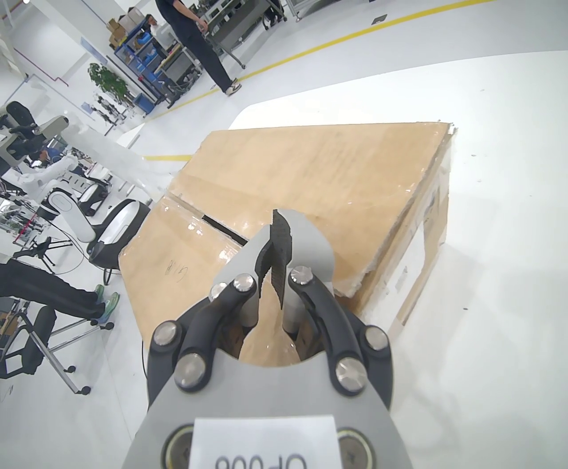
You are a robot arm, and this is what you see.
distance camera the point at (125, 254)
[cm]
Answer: 29.3 cm
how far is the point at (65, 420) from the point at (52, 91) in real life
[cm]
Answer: 752.8 cm
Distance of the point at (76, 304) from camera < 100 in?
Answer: yep
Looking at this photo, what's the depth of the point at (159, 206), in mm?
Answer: 305 mm
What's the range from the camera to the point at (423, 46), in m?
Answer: 1.284 m
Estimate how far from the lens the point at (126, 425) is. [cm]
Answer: 111.6 cm
